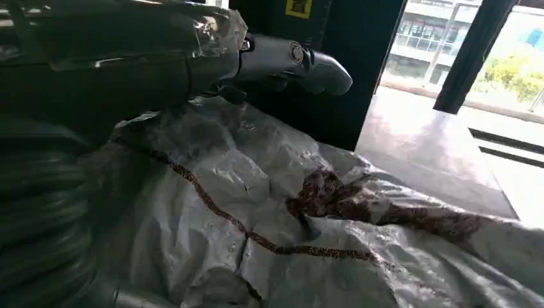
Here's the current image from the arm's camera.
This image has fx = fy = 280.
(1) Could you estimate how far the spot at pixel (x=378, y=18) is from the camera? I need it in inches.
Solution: 8.3 inches
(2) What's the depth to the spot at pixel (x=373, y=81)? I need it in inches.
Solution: 9.1 inches
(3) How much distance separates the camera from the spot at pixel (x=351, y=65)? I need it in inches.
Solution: 9.1 inches
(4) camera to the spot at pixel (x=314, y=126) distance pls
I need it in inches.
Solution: 10.5 inches
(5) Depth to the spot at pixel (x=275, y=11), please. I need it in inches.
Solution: 9.3 inches
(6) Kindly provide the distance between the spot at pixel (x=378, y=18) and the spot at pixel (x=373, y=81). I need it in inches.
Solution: 1.9 inches
